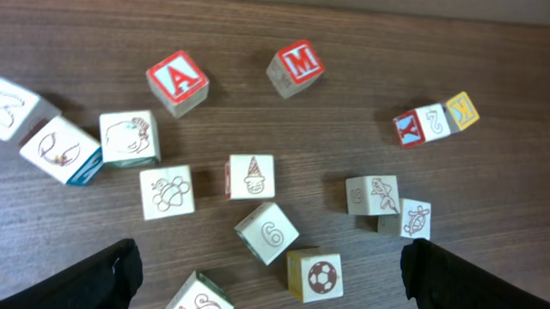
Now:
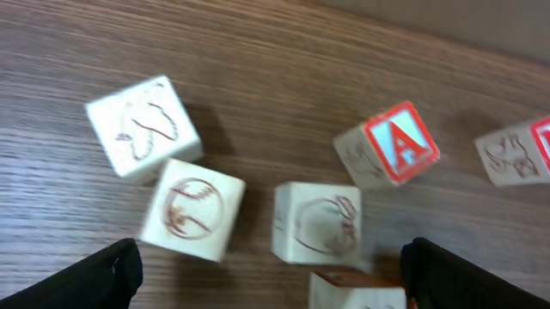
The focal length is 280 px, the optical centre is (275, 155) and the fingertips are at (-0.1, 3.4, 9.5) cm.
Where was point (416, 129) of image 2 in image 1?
[188, 67]
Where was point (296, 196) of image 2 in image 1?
[103, 123]
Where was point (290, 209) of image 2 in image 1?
[100, 131]
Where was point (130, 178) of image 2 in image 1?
out of view
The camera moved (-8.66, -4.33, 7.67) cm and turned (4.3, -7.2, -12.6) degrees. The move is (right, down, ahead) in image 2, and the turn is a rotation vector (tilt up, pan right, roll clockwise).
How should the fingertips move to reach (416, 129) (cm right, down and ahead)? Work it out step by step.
Same point in image 1: (188, 67)
Lens distortion: small
Corrected for the turn = (188, 67) rotated by (-4.3, 7.2, 12.6) degrees = (244, 79)
Disparity in x = 244 - 416 = -172 px
Pixels from centre = 244 - 275 = -31 px
Depth = (focal length * move right - pixels from centre * move ahead) / disparity = (280 * (-8.66) - (-31) * 7.67) / (-172) = (-2424.8 - (-237.77)) / (-172) = -2187.03 / (-172) = 12.7 cm
Right of the camera = (x - centre x) * depth / focal length = (416 - 275) * 12.7 / 280 = 6.4 cm
Down from the camera = (y - centre y) * depth / focal length = (129 - 155) * 12.7 / 280 = -1.2 cm
Offset = (right, down, depth) - fingertips = (6.4, -1.2, 12.7) - (-0.1, 3.4, 9.5) = (6.5, -4.6, 3.2) cm
Between the fingers? no
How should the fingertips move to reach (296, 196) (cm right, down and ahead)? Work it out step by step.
Same point in image 1: (103, 123)
Lens distortion: small
Corrected for the turn = (103, 123) rotated by (-4.3, 7.2, 12.6) degrees = (157, 115)
Disparity in x = 157 - 296 = -139 px
Pixels from centre = 157 - 275 = -118 px
Depth = (focal length * move right - pixels from centre * move ahead) / disparity = (280 * (-8.66) - (-118) * 7.67) / (-139) = (-2424.8 - (-905.06)) / (-139) = -1519.74 / (-139) = 10.9 cm
Right of the camera = (x - centre x) * depth / focal length = (296 - 275) * 10.9 / 280 = 0.8 cm
Down from the camera = (y - centre y) * depth / focal length = (196 - 155) * 10.9 / 280 = 1.6 cm
Offset = (right, down, depth) - fingertips = (0.8, 1.6, 10.9) - (-0.1, 3.4, 9.5) = (0.9, -1.8, 1.4) cm
Between the fingers? no
